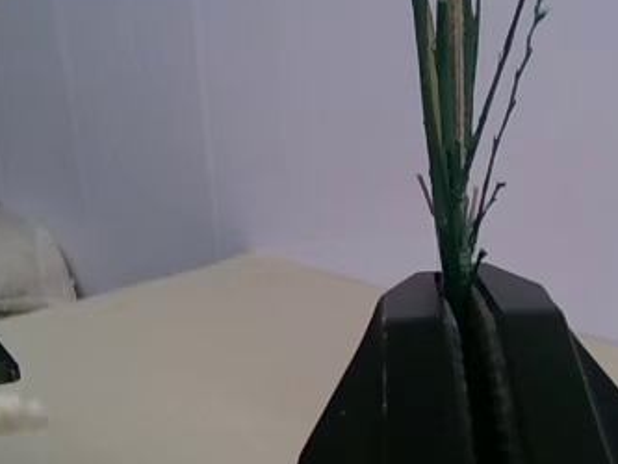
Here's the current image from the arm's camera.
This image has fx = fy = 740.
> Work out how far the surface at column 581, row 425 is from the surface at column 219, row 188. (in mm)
900 mm
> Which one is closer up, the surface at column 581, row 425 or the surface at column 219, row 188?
the surface at column 581, row 425
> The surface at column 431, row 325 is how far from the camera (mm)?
75 mm
